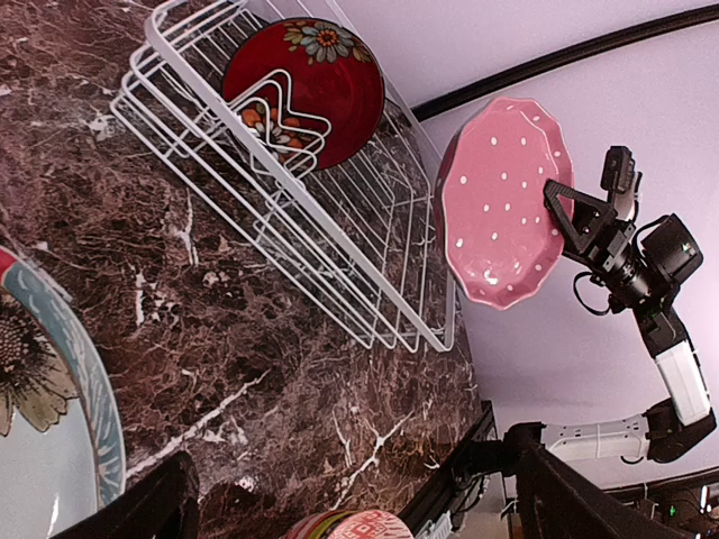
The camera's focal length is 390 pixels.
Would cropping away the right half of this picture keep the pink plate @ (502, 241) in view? no
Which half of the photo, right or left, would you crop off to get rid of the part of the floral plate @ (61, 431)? left
